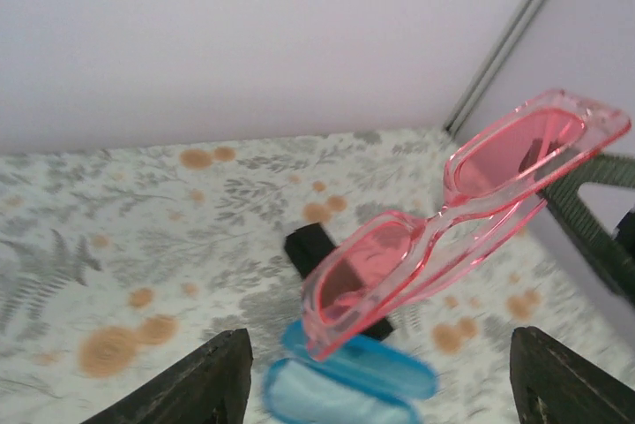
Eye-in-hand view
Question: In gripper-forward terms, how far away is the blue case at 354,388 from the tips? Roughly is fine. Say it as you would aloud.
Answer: two hundred twelve millimetres

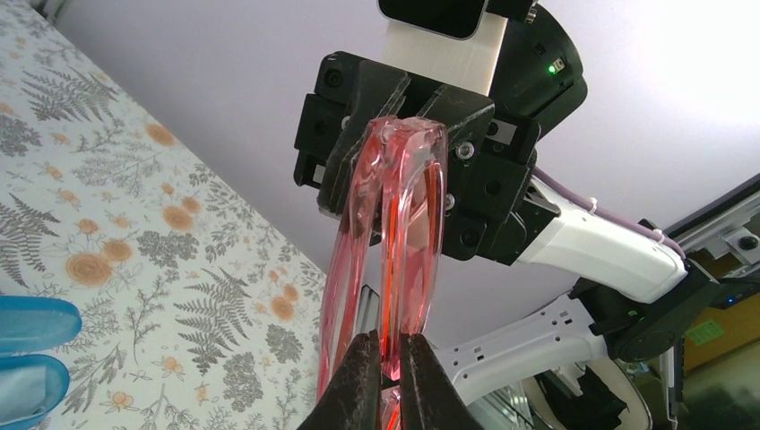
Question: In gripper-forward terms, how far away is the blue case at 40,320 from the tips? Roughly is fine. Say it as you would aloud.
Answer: one hundred fifty millimetres

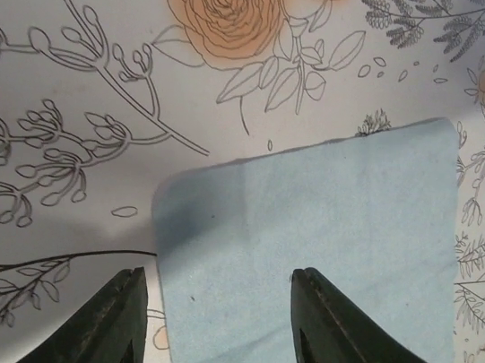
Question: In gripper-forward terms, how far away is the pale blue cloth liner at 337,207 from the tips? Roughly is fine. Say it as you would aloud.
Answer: forty-eight millimetres

